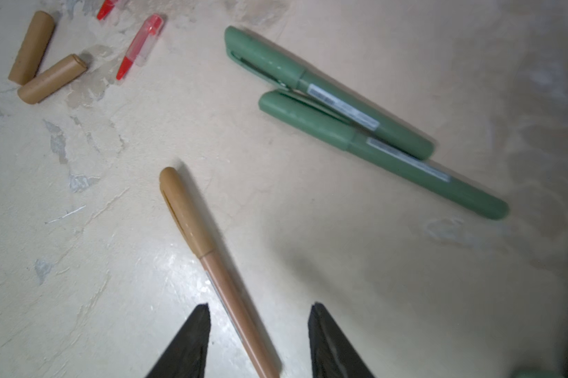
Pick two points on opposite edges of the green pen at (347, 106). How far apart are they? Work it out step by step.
Physical span: about 13.5 cm
Edges: (225, 39), (431, 152)
Apparent span = sqrt((431 - 225)^2 + (152 - 39)^2) = 235 px
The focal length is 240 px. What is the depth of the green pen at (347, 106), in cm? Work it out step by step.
Depth = focal length * physical span / apparent span = 240 * 13.5 / 235 = 13.8 cm
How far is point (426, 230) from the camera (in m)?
0.13
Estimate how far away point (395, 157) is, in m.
0.12
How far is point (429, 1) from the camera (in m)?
0.14
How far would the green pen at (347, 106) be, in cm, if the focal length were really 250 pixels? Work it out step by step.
Depth = focal length * physical span / apparent span = 250 * 13.5 / 235 = 14.4 cm
